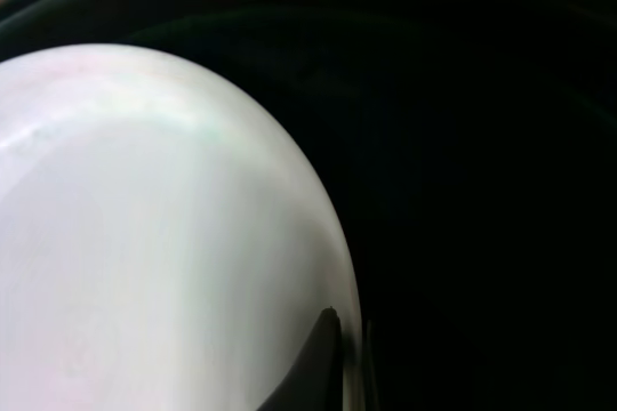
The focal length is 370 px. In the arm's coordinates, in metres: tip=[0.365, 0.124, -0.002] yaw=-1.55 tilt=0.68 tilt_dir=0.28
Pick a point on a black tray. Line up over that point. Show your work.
Black tray: at (531, 228)
Spot straight below the gripper: (347, 338)
Gap right in the image ~ 0.050 m
Gap up in the image ~ 0.028 m
Image right, in the arm's axes = (cos(yaw), sin(yaw)) = (cos(-1.55), sin(-1.55)) = (0.021, -1.000)
Image up, in the arm's axes = (-sin(yaw), cos(yaw)) = (1.000, 0.021)
Move = gap right * image right + gap up * image up = 0.050 * (0.021, -1.000) + 0.028 * (1.000, 0.021) = (0.029, -0.049) m
Goal = tip + move = (0.365, 0.124) + (0.029, -0.049) = (0.394, 0.075) m
Length of the move = sqrt(0.029**2 + (-0.049)**2) = 0.057 m
Lined up to begin with (within 0.02 m)? 0.057 >= 0.02, so no
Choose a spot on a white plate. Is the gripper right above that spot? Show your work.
White plate: at (154, 228)
Spot straight below the gripper: (347, 338)
Gap right in the image ~ -0.062 m
Gap up in the image ~ 0.030 m
Image right, in the arm's axes = (cos(yaw), sin(yaw)) = (cos(-1.55), sin(-1.55)) = (0.021, -1.000)
Image up, in the arm's axes = (-sin(yaw), cos(yaw)) = (1.000, 0.021)
Move = gap right * image right + gap up * image up = -0.062 * (0.021, -1.000) + 0.030 * (1.000, 0.021) = (0.029, 0.063) m
Goal = tip + move = (0.365, 0.124) + (0.029, 0.063) = (0.394, 0.187) m
Length of the move = sqrt(0.029**2 + 0.063**2) = 0.069 m
Lined up (within 0.02 m)? 0.069 >= 0.02, so no
